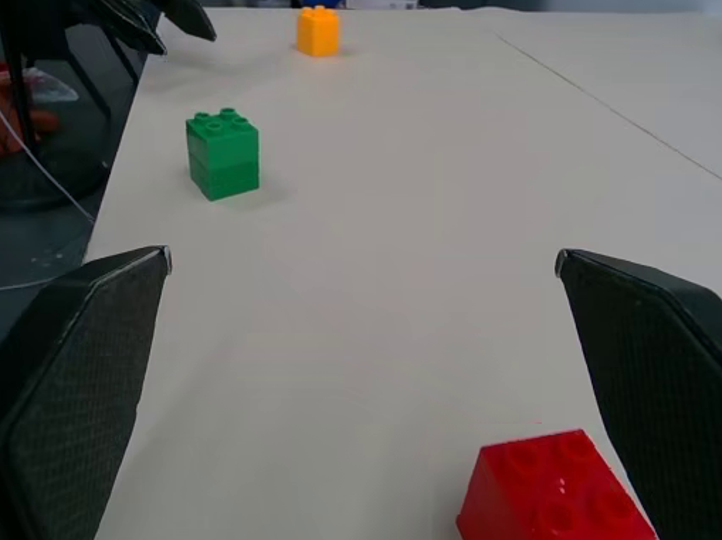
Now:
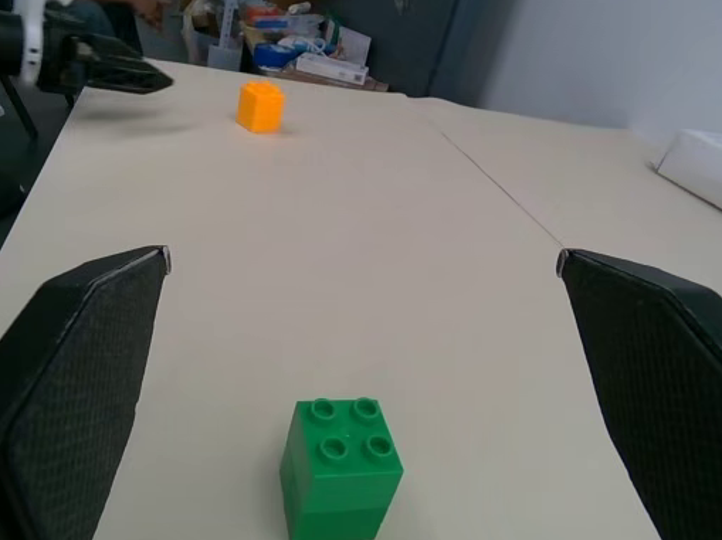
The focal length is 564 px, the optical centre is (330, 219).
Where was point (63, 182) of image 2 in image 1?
[150, 115]
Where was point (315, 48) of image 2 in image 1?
out of view
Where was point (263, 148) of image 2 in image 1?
[325, 69]
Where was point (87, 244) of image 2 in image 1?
[181, 159]
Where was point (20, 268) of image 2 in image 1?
[129, 182]
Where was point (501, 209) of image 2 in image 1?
[567, 96]
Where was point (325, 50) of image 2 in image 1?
out of view
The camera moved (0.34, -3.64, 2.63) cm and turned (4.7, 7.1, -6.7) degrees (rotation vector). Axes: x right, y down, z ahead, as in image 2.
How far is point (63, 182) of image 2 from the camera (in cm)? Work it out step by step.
Same point in image 1: (150, 115)
Lens distortion: small
Without the rotation = (150, 115) rotated by (-4.7, -7.1, 6.7) degrees = (84, 133)
Parallax in y = 133 - 182 = -49 px
Pixels from centre = 133 - 219 = -86 px
Depth = (focal length * move down - pixels from centre * move ahead) / parallax = (564 * (-3.64) - (-86) * 2.63) / (-49) = (-2052.96 - (-226.18)) / (-49) = -1826.78 / (-49) = 37.3 cm
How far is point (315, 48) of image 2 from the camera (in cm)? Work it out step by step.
Same point in image 1: out of view, so can't triangulate
Estimated depth: about 149.5 cm
